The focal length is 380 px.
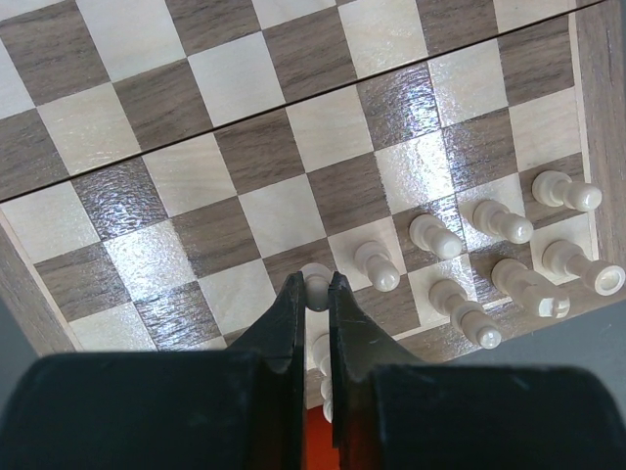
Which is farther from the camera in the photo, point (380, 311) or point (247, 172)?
point (380, 311)

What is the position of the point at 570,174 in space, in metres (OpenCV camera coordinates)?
(0.117, -0.028, 0.175)

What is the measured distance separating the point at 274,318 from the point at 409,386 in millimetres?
69

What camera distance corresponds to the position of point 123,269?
165 mm

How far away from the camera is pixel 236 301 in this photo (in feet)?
0.573

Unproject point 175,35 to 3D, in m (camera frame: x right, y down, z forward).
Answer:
(-0.054, -0.076, 0.144)

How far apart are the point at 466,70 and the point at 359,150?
5.5cm

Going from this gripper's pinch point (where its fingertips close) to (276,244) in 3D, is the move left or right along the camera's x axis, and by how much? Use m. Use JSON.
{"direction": "left", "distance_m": 0.019}

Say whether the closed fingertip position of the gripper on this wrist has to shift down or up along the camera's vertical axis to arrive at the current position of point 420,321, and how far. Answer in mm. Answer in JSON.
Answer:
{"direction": "down", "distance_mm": 23}

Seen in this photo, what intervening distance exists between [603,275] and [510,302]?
4.4cm

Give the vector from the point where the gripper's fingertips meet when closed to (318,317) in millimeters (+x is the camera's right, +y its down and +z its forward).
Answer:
(-1, 20, 33)

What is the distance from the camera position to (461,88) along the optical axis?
0.159m

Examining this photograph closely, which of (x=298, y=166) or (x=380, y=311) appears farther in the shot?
(x=380, y=311)

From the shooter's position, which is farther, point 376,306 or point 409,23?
point 376,306

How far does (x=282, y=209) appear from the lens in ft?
0.542

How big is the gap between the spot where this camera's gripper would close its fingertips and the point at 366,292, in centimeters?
3.9

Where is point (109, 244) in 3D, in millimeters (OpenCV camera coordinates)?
(-89, 4, 162)

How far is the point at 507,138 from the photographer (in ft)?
0.547

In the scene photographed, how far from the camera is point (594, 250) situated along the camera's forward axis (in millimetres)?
186

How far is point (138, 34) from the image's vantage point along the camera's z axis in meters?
0.143

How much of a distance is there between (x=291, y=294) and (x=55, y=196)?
111 mm

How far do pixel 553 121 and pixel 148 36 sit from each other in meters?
0.171

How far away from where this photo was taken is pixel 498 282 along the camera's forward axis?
18.0 centimetres

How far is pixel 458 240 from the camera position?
14.9cm
